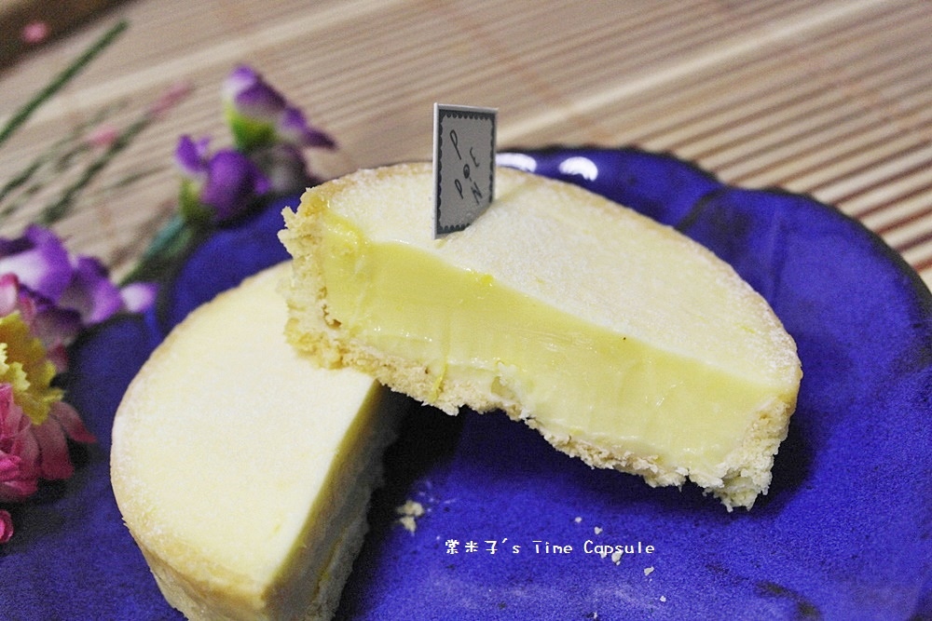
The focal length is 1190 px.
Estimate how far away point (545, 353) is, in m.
0.180
